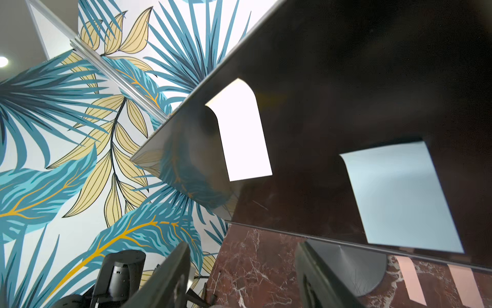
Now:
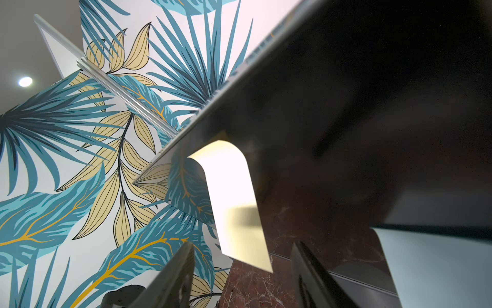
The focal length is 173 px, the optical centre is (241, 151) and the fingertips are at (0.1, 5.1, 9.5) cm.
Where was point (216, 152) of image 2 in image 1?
[230, 97]
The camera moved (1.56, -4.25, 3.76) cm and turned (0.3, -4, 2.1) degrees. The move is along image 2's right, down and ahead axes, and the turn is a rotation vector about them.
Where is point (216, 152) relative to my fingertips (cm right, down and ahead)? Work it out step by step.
Match in image 1: (230, 97)
Lens distortion: small, but non-square pixels can throw off triangulation
Depth by eye ≈ 11.0 cm
Right of the camera = (x - centre x) × depth / focal length = (216 - 241) × 11.0 / 173 = -1.6 cm
Down from the camera = (y - centre y) × depth / focal length = (152 - 151) × 11.0 / 173 = 0.1 cm
Offset = (right, down, depth) - fingertips = (-1.6, 0.1, 11.0) - (0.1, 5.1, 9.5) = (-1.7, -5.0, 1.5) cm
Would closing now pinch that exact spot? no
